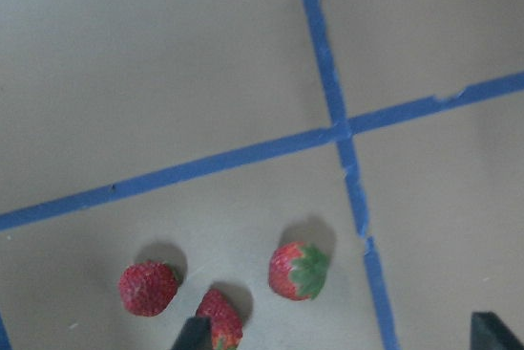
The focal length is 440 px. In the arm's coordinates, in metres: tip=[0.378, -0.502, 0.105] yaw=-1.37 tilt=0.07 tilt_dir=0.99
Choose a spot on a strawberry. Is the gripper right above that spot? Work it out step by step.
Strawberry: pixel (298, 265)
Where the gripper would land: (336, 255)
Gap right in the picture ≈ -0.020 m
Gap up in the picture ≈ 0.002 m
Picture right, in the arm's axes = (cos(yaw), sin(yaw)) = (cos(-1.37), sin(-1.37)) = (0.199, -0.980)
Picture up, in the arm's axes = (-sin(yaw), cos(yaw)) = (0.980, 0.199)
Move = gap right × picture right + gap up × picture up = -0.020 × (0.199, -0.980) + 0.002 × (0.980, 0.199) = (-0.002, 0.020) m
Target = tip + move = (0.378, -0.502) + (-0.002, 0.020) = (0.376, -0.482) m
Distance to move = √((-0.002)² + 0.020²) = 0.02010 m
Lined up (within 0.02 m)? 0.02010 ≥ 0.02, so no
